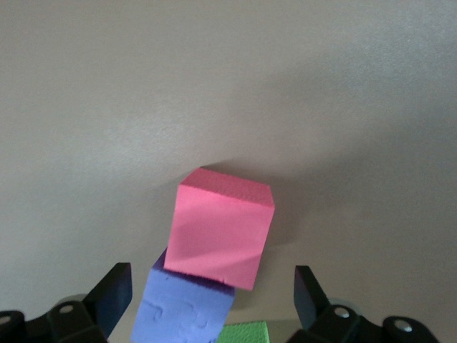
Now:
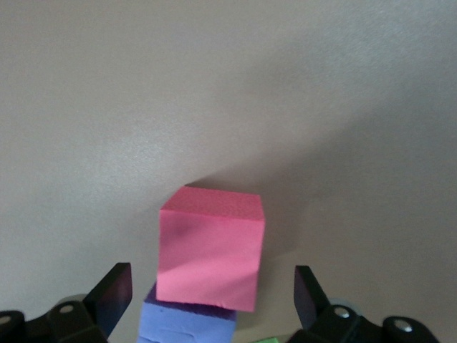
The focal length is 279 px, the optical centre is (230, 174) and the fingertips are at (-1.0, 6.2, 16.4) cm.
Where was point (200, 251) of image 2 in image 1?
[210, 227]
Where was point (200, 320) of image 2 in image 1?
[201, 292]
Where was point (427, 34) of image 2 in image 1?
[451, 53]
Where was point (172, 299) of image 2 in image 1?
[178, 269]
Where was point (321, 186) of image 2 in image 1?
[329, 186]
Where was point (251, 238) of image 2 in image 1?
[260, 222]
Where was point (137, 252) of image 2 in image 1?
[147, 224]
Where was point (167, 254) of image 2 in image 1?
[179, 226]
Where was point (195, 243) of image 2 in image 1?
[208, 219]
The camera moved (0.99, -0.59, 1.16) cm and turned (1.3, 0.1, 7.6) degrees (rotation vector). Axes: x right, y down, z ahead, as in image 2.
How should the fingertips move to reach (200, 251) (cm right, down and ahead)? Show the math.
Same point in image 1: (210, 227)
Lens distortion: small
With the camera's turn undone = (210, 227) rotated by (-1.3, -0.1, -7.6) degrees = (217, 236)
Parallax in x = 217 − 200 = 17 px
Pixels from centre = 217 − 230 = -13 px
Depth = (focal length × move right − pixels from centre × move ahead) / parallax = (279 × 0.99 − (-13) × 1.16) / 17 = (276.21 − (-15.08)) / 17 = 291.29 / 17 = 17.1 cm
Right of the camera = (x − centre x) × depth / focal length = (200 − 230) × 17.1 / 279 = -1.8 cm
Down from the camera = (y − centre y) × depth / focal length = (251 − 174) × 17.1 / 279 = 4.7 cm
Offset = (right, down, depth) − fingertips = (-1.8, 4.7, 17.1) − (-1.0, 6.2, 16.4) = (-0.8, -1.5, 0.7) cm
Between the fingers? maybe
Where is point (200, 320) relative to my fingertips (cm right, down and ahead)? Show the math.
Same point in image 1: (201, 292)
Lens distortion: small
With the camera's turn undone = (201, 292) rotated by (-1.3, -0.1, -7.6) degrees = (217, 302)
Parallax in y = 302 − 320 = -18 px
Pixels from centre = 302 − 174 = 128 px
Depth = (focal length × move down − pixels from centre × move ahead) / parallax = (279 × (-0.59) − 128 × 1.16) / (-18) = (-164.61 − 148.48) / (-18) = -313.09 / (-18) = 17.4 cm
Right of the camera = (x − centre x) × depth / focal length = (200 − 230) × 17.4 / 279 = -1.9 cm
Down from the camera = (y − centre y) × depth / focal length = (320 − 174) × 17.4 / 279 = 9.1 cm
Offset = (right, down, depth) − fingertips = (-1.9, 9.1, 17.4) − (-1.0, 6.2, 16.4) = (-0.9, 2.9, 1.0) cm
Between the fingers? no
